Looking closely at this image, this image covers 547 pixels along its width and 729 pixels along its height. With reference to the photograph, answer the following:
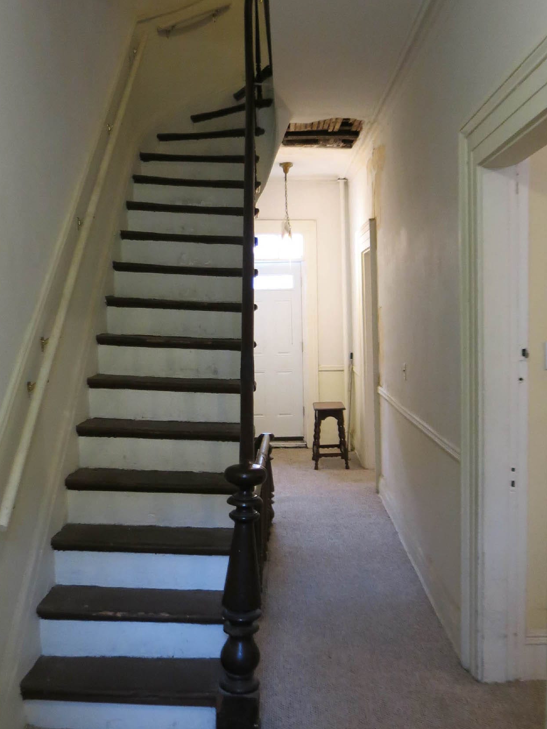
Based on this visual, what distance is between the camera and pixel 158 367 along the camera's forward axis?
3.16 meters

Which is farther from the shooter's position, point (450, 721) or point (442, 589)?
point (442, 589)

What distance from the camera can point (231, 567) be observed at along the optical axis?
2006mm

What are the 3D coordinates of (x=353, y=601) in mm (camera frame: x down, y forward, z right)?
(1138, 3035, 381)

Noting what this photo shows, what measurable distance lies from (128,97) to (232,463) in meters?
2.36

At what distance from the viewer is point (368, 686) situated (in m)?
2.31

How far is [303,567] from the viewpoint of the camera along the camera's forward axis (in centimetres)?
345

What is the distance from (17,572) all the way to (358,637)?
4.68 ft

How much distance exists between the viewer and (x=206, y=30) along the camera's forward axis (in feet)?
16.4

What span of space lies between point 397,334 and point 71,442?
6.82 feet

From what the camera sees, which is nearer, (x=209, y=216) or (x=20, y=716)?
(x=20, y=716)

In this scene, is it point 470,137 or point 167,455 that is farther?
point 167,455

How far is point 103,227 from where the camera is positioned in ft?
10.9

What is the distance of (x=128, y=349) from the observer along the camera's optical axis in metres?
3.16

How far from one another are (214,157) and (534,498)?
2979 millimetres

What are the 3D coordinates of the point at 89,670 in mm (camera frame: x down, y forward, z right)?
(1041, 2132, -627)

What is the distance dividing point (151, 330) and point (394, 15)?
1.83 m

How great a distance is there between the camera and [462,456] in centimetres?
239

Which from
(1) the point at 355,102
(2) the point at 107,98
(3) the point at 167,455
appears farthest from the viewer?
(1) the point at 355,102

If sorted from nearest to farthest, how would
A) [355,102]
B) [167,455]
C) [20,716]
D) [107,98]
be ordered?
[20,716] < [167,455] < [107,98] < [355,102]

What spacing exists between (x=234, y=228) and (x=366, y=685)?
2.67 metres

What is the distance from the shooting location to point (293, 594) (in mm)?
3097

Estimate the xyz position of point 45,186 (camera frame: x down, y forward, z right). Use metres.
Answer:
(-0.67, 2.45, -0.86)
